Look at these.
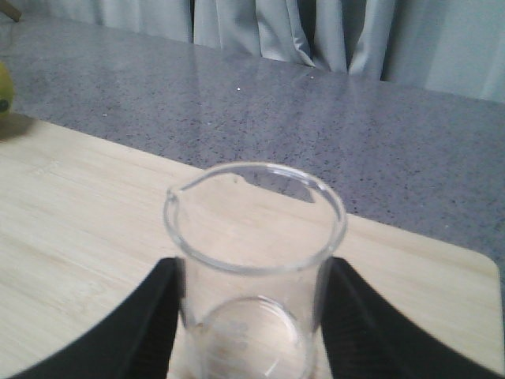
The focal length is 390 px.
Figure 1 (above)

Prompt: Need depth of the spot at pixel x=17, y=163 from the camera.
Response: 9.2 in

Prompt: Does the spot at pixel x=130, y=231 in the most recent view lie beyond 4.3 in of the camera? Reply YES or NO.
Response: YES

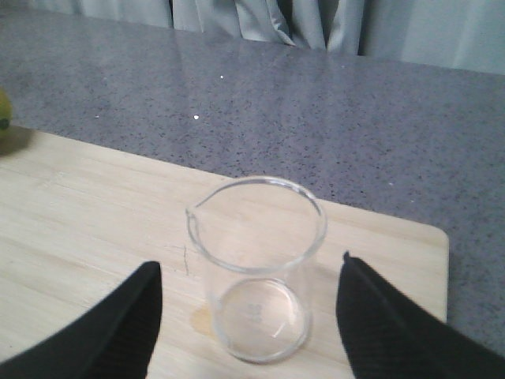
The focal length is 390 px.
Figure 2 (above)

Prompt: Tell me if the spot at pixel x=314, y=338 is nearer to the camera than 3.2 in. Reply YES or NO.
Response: NO

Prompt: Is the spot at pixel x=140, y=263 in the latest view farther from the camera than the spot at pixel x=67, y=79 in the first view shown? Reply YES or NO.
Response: NO

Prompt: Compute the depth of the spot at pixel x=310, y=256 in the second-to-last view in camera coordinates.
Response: 4.4 in

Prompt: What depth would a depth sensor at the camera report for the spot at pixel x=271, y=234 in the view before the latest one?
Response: 5.0 in

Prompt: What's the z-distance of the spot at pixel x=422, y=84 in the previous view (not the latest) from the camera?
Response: 19.0 in

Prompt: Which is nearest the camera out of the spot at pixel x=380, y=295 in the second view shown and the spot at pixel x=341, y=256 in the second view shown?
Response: the spot at pixel x=380, y=295 in the second view shown

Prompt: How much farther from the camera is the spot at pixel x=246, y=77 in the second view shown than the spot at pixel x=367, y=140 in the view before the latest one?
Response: 4.3 in

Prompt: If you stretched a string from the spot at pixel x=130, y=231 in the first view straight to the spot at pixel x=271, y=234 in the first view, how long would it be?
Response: 3.4 in

